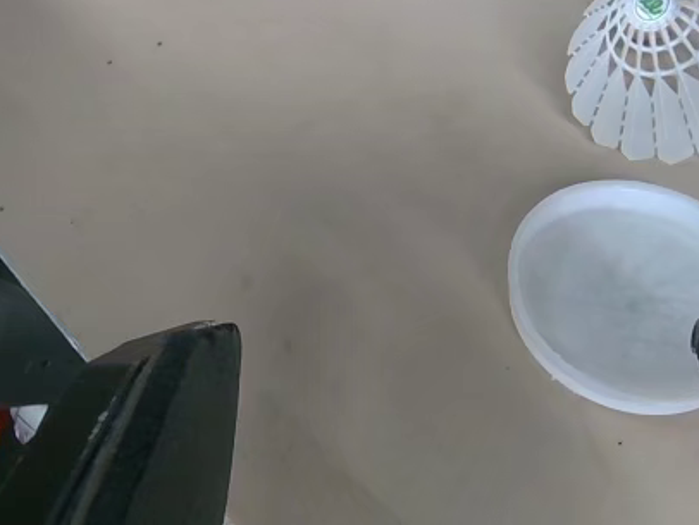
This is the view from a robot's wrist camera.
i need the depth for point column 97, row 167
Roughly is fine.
About 20 centimetres from the camera.
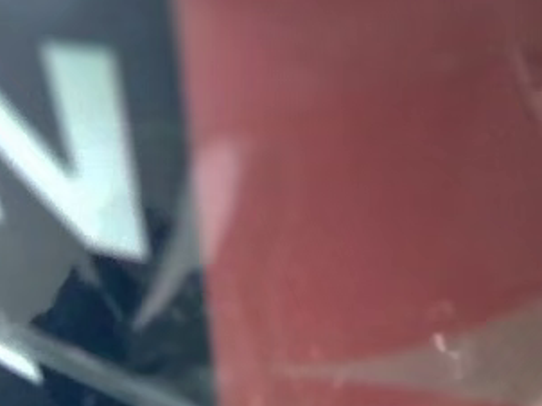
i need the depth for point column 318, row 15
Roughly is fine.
About 4 centimetres from the camera.
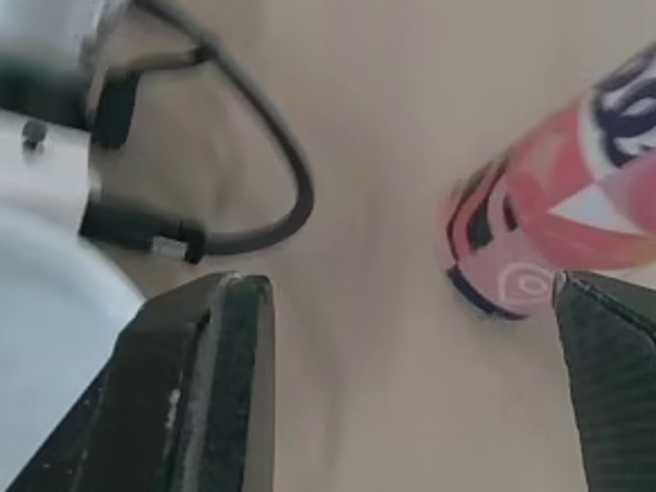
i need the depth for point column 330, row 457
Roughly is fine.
About 32 centimetres from the camera.
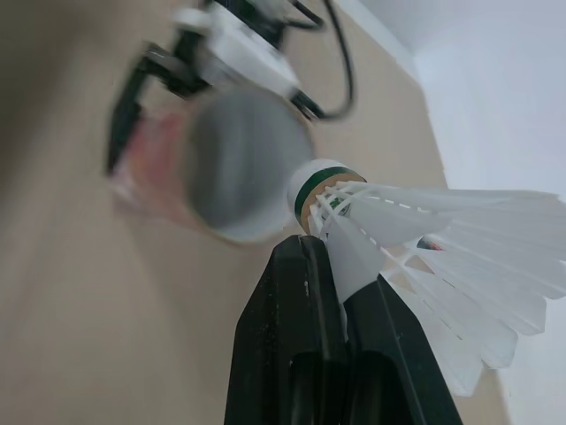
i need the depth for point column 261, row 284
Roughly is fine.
About 7 centimetres from the camera.
